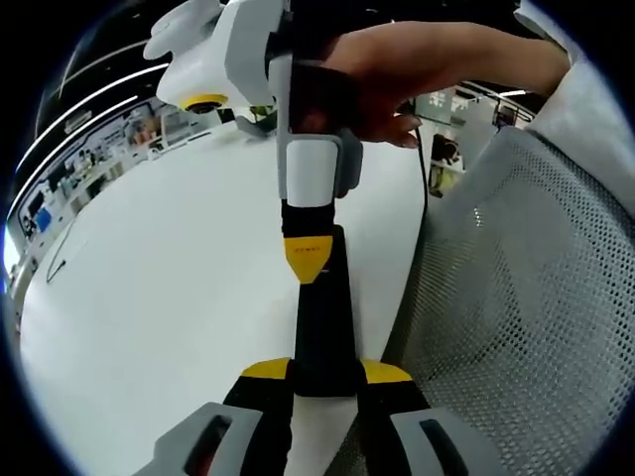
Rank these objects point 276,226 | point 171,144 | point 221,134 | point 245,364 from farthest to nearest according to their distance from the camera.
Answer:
point 171,144 → point 221,134 → point 276,226 → point 245,364

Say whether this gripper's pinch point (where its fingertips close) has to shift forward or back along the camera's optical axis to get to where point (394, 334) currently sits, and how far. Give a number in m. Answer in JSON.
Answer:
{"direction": "forward", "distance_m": 0.022}

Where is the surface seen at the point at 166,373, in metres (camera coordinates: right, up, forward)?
(-0.124, -0.090, 0.105)

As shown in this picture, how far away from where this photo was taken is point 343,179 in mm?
102

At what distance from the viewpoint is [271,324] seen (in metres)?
0.143

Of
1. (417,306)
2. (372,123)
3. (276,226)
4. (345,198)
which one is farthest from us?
(345,198)

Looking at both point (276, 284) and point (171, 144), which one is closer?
point (276, 284)

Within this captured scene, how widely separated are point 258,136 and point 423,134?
599mm

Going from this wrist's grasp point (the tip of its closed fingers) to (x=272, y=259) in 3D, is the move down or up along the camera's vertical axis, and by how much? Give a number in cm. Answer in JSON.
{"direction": "up", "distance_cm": 4.7}

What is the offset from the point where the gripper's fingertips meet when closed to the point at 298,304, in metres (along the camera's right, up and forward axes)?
(-0.019, 0.016, 0.019)

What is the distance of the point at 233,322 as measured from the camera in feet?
0.469

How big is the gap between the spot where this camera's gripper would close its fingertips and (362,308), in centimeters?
4.2

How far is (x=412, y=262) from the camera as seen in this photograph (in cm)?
19.0

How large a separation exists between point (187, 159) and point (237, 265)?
52.4cm

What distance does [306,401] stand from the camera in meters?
0.105

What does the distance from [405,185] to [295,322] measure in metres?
0.263

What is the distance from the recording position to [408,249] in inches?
7.84

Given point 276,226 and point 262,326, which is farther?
point 276,226

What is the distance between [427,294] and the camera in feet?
0.546

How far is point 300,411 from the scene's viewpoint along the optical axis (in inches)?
3.97

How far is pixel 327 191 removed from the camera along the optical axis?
86mm

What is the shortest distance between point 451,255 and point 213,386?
8.62 inches

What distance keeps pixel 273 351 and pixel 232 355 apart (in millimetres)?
30

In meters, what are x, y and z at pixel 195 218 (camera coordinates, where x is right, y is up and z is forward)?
(-0.180, 0.051, 0.241)

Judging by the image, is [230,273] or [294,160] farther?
[230,273]

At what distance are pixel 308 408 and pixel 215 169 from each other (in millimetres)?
444

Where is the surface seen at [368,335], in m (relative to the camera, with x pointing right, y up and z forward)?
(0.028, -0.056, 0.138)
